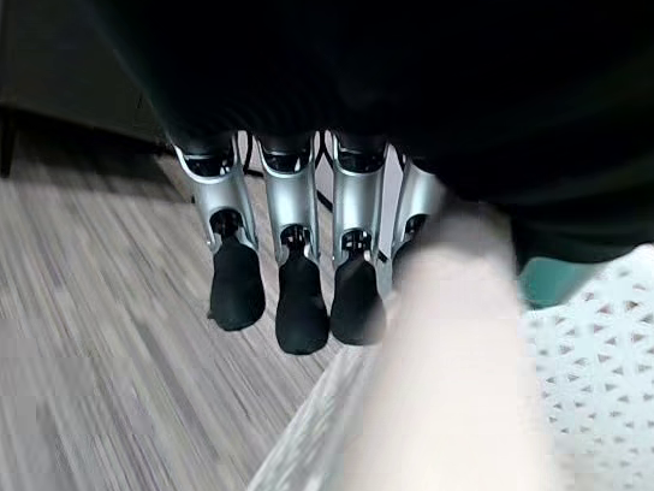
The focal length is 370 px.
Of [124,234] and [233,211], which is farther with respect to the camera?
[124,234]

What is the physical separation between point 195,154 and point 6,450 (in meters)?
0.796

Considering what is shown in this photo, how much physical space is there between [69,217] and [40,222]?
0.087 metres

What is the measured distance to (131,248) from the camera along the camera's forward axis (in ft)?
4.016

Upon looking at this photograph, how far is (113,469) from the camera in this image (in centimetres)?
65.2

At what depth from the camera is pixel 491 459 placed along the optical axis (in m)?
0.069

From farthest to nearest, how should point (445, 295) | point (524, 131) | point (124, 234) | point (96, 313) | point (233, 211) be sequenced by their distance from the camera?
point (124, 234) > point (96, 313) > point (233, 211) > point (445, 295) > point (524, 131)

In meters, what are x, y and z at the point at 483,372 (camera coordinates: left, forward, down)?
(-0.036, 0.083, 0.029)

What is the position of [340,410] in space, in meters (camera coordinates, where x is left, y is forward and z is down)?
(-0.004, 0.118, 0.054)

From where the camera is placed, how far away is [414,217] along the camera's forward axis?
10.7 cm

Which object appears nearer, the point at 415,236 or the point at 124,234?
the point at 415,236

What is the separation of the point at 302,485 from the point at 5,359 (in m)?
0.913

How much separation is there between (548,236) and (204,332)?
3.608ft

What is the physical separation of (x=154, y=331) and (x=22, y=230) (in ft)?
1.550

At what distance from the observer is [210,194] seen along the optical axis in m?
0.118

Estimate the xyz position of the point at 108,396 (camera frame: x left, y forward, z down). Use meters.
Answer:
(0.458, 0.773, 0.317)

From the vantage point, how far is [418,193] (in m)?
0.104

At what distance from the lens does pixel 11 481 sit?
572 mm

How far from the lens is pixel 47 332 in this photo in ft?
2.756

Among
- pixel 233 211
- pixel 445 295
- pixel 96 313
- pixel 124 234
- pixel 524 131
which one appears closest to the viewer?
pixel 524 131

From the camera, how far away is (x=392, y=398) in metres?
0.081

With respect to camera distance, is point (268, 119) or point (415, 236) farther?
point (415, 236)

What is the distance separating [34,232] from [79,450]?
69.6 centimetres
